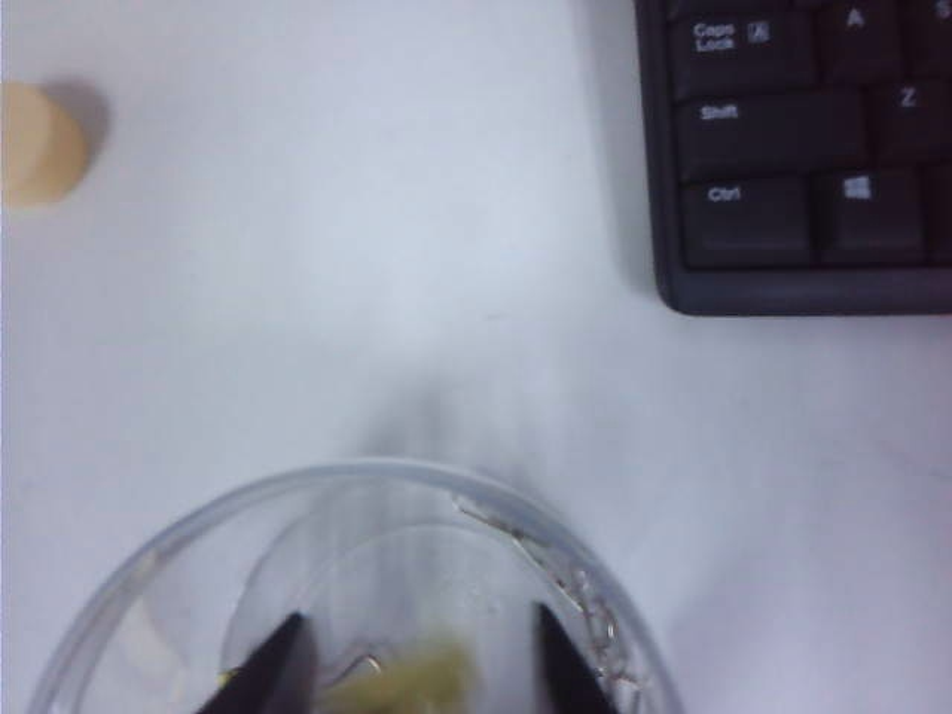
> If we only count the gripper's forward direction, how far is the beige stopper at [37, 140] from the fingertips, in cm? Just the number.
12.5
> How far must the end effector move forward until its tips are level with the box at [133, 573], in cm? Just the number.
5.4
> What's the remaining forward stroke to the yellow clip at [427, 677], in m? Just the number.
0.034
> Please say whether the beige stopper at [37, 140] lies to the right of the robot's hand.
Nope
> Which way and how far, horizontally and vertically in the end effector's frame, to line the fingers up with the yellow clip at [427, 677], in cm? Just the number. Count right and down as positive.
(-0.5, 5.8)
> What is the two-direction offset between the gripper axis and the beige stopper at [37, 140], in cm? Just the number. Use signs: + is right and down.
(-11.5, -4.2)
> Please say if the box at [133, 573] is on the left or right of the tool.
left
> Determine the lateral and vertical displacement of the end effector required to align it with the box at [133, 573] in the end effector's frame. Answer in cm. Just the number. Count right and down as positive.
(-7.8, 4.7)
